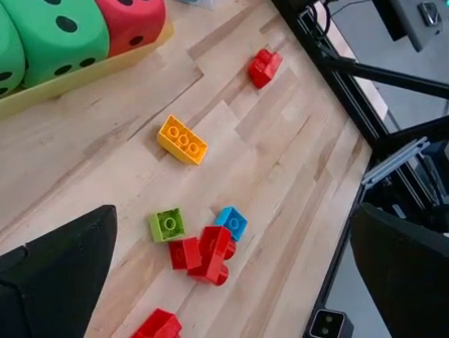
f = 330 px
Q: Sideways distance, fingertips to the green block seen at x=52, y=9 in millimetres? A rough figure will do.
A: 137 millimeters to the left
Q: wrist camera vertical offset from the gripper's centerline to the red block seen at x=184, y=247
(Unit: millimetres) A rough figure will do.
A: 153 millimeters down
Q: Tool tip moves 80 millimeters along its heading. Still short of the green block seen at x=52, y=9 afterwards?
A: Yes
Q: How far apart sideways are the gripper tips and the red block seen at x=184, y=247, and in what direction in millimetres? A rough figure will do.
A: 29 millimeters to the left
Q: The red block seen at x=184, y=247: how far in front of the fingers, along the direction the hand points in millimetres? A rough figure will do.
A: 201 millimeters
Q: Give me the depth of the blue block seen at x=232, y=220. (Unit: millimetres) A rough figure will do.
A: 408 millimeters
Q: What up/down adjustment of the end effector, in its own frame, centers it on the green block seen at x=52, y=9 in millimetres? A rough figure will do.
A: 81 millimeters up
Q: In camera terms, does the TCP go up or down to point at the blue block seen at x=232, y=220?
A: Down
